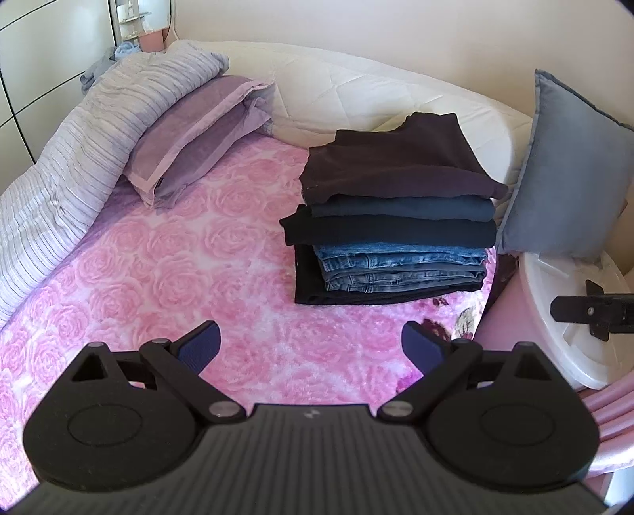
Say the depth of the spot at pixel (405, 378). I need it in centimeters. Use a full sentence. The depth of the spot at pixel (405, 378) is 46.0 centimeters.
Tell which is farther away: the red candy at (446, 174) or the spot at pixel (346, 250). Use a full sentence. There isn't a red candy in this view.
